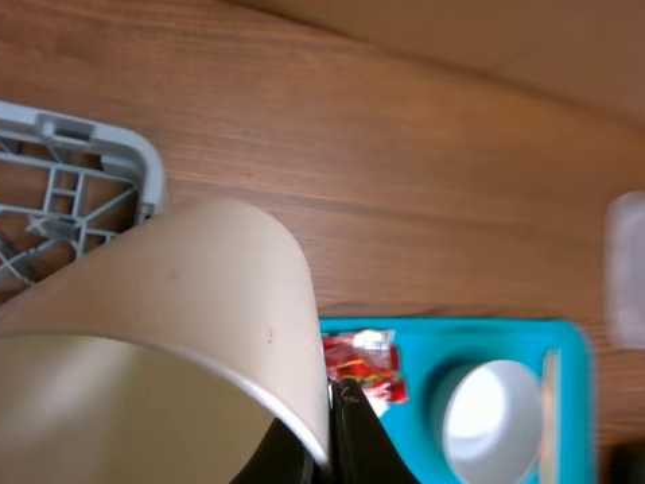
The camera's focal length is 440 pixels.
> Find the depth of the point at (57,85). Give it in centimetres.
34.0 cm.
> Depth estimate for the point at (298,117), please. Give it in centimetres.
40.5 cm.
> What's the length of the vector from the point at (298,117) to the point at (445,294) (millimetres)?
229 mm.
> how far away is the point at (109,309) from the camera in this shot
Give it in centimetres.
7.1 cm.
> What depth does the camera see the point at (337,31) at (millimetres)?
416 mm.
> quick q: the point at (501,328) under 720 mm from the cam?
Yes.
